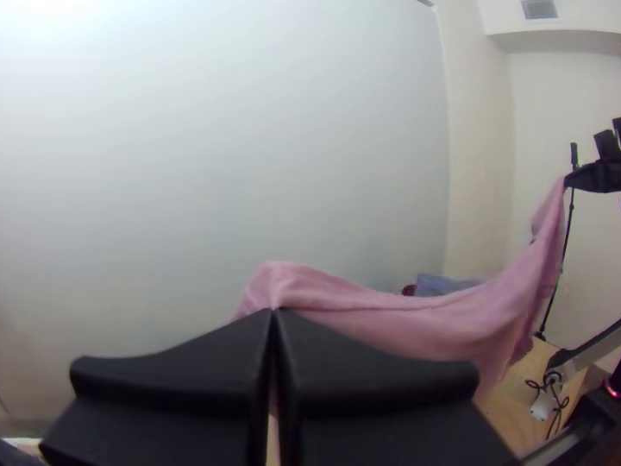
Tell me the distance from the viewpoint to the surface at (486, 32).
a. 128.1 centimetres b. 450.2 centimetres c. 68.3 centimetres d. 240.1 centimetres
a.
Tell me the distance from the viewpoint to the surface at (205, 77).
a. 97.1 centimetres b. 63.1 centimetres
b.
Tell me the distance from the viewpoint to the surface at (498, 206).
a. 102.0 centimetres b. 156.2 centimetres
b.
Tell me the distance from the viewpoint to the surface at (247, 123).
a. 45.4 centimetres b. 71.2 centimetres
b.
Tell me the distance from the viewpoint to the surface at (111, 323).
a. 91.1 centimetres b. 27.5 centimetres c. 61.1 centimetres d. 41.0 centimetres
c.
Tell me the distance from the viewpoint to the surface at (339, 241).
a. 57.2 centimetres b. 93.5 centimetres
b.
